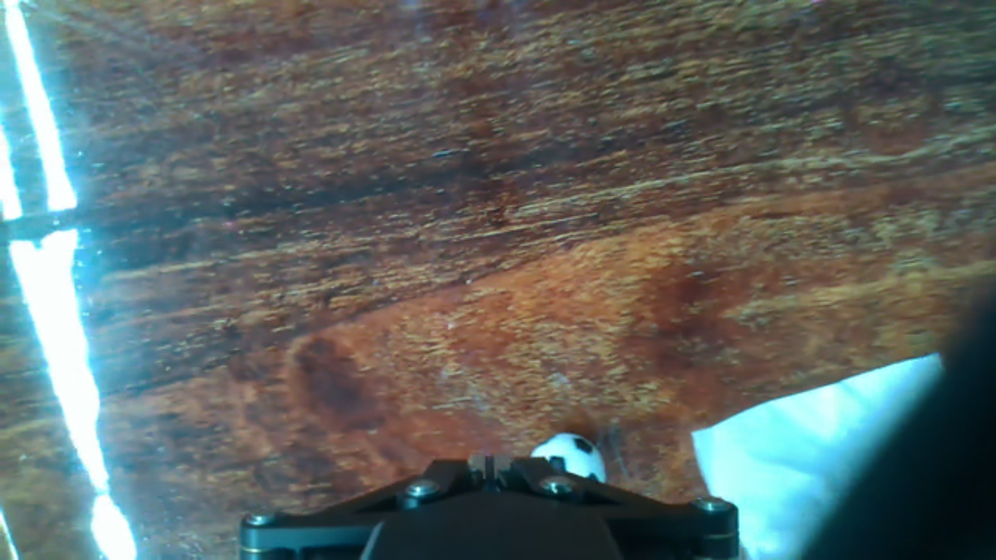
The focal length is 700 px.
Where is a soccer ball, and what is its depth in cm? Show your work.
Position in the image: (565, 448)
Opposite edges: (546, 442), (604, 468)
Span in pixels = √((604 - 546)² + (468 - 442)²) = 64 px
Real span ≈ 2.9 cm
Distance = focal length · real span / span in pixels = 700 · 2.9 / 64 = 31.7 cm
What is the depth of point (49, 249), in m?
0.33
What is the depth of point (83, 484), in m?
0.34
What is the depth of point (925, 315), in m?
0.35
